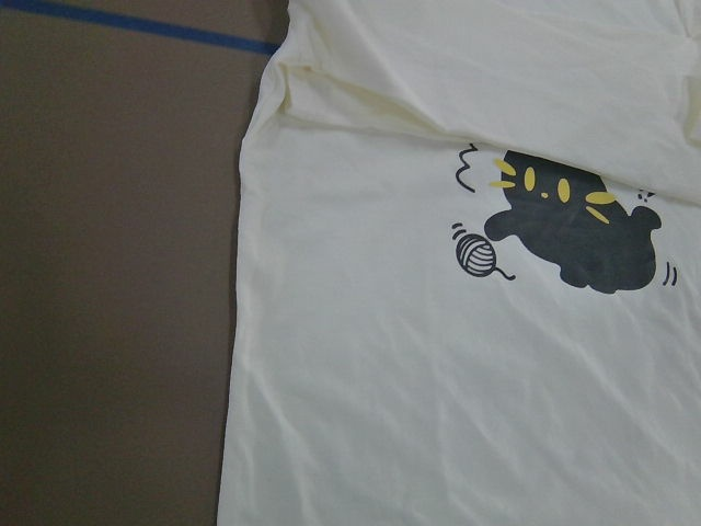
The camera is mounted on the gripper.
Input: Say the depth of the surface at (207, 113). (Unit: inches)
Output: Approximately 12.2 inches.
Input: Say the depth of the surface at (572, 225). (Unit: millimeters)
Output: The surface at (572, 225) sits about 378 millimeters away.
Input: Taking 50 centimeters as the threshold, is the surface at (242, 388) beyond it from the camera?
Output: Nope
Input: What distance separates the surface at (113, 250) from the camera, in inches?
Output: Maybe 10.7 inches.
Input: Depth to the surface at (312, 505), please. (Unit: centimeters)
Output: The surface at (312, 505) sits about 26.7 centimeters away.
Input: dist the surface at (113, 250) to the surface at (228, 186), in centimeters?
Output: About 7.3 centimeters apart.
